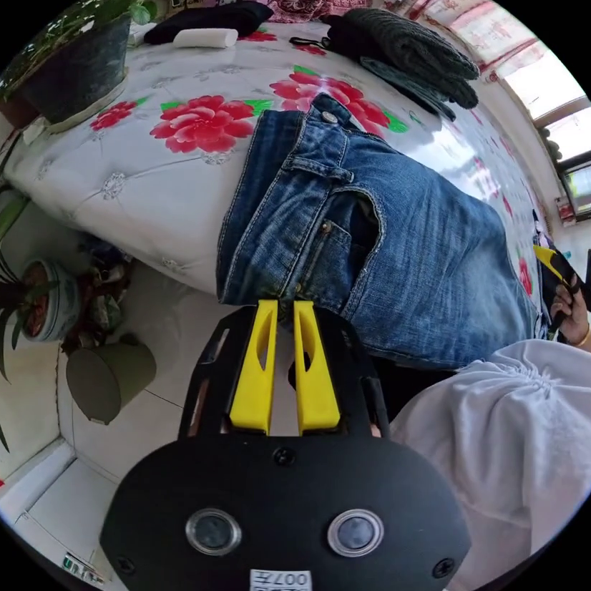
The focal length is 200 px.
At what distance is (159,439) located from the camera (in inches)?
30.75

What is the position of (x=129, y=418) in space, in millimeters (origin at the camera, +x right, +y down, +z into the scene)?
(-931, 688, 754)

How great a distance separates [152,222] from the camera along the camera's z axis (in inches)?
6.42

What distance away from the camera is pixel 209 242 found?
175 mm

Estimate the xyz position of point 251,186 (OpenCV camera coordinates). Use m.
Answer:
(-0.039, -0.098, 0.164)

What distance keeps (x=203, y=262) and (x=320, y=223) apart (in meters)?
0.115

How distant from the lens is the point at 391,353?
0.185 metres

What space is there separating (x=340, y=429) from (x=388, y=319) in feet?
0.454

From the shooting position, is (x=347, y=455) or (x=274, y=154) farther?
(x=274, y=154)

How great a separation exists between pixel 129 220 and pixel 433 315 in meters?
0.346

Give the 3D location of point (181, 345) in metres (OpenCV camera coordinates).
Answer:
(-0.576, 0.248, 0.899)

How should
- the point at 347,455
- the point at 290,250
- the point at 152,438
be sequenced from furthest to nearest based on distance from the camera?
1. the point at 152,438
2. the point at 290,250
3. the point at 347,455

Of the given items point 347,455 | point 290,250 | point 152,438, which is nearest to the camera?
point 347,455

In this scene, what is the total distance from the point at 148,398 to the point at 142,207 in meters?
1.106

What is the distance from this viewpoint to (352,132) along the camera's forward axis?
179 mm

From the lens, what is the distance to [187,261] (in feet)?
0.596

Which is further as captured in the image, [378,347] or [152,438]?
[152,438]

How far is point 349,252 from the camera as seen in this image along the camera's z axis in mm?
159

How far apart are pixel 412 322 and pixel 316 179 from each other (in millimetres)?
163

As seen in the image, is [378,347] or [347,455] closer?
[347,455]

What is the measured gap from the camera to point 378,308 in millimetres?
170

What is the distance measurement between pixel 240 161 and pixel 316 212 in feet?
0.377

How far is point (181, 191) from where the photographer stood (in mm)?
167
